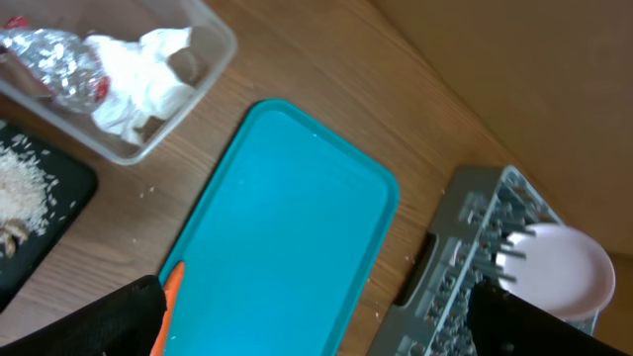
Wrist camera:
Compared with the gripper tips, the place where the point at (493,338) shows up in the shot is lower.
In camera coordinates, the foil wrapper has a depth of 33.4 centimeters.
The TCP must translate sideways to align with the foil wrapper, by 26.8 centimeters to the left.
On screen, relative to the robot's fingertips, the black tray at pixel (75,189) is higher.
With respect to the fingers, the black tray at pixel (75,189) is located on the left.
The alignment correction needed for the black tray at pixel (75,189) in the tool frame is 27.5 centimeters to the left and 9.7 centimeters down.
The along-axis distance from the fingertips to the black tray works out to 24.8 centimeters.
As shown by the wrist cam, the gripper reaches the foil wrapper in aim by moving up.
